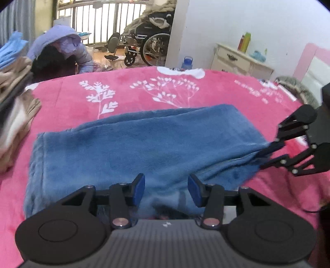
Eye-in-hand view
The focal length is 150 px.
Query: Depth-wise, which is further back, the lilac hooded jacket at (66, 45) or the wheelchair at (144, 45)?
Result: the wheelchair
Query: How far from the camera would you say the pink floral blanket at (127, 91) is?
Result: 37.1 centimetres
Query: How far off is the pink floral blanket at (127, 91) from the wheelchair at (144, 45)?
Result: 160.0 centimetres
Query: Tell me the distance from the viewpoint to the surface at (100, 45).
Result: 217.3 centimetres
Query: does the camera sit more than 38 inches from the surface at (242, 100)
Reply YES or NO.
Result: NO
